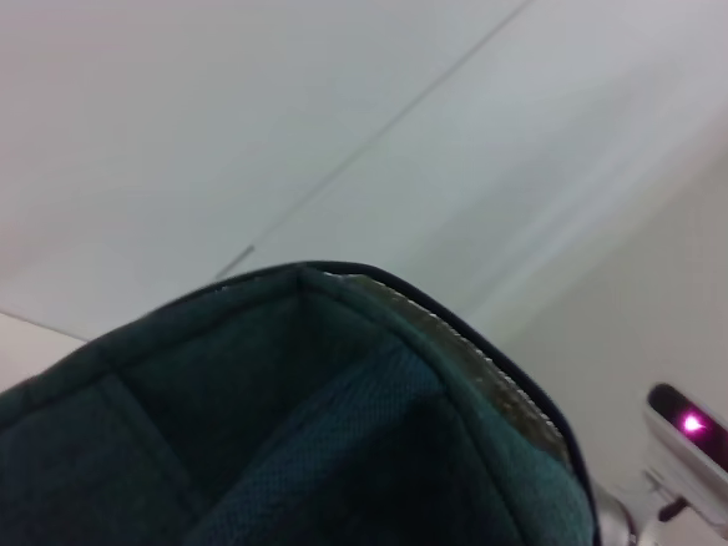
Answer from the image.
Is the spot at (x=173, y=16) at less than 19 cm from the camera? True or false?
False.

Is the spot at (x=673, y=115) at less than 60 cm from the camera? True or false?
False.

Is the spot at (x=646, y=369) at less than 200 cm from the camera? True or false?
True.

